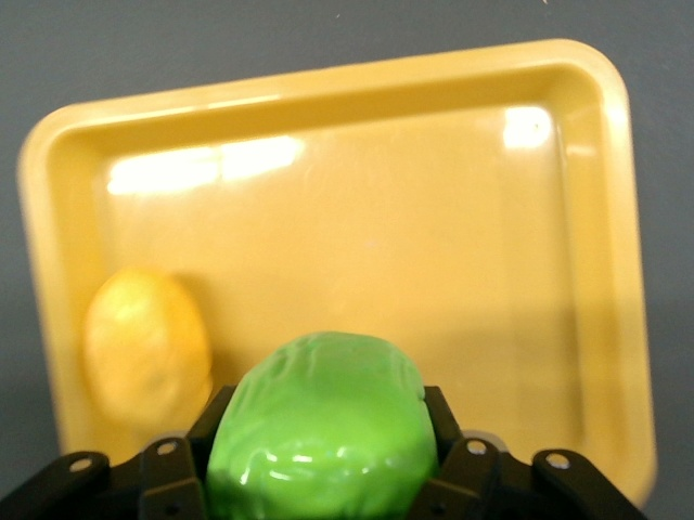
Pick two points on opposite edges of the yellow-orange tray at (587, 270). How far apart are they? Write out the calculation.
True size ≈ 32.7 cm
Edges: (41, 316), (641, 269)
Apparent size = √((641 - 41)² + (316 - 269)²) = 602 px
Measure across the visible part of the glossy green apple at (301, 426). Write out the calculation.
True size ≈ 5.8 cm
Edges: (219, 426), (432, 426)
Apparent size = 432 - 219 = 213 px
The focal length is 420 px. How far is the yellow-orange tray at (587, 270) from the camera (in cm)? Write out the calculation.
Distance from the camera = focal length · true size / apparent size = 420 · 32.7 / 602 = 22.8 cm
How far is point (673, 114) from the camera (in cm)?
24.4
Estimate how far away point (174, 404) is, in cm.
21.8
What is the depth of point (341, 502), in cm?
9.9
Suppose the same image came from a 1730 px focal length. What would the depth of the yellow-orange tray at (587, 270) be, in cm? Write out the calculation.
Distance from the camera = focal length · true size / apparent size = 1730 · 32.7 / 602 = 94.0 cm
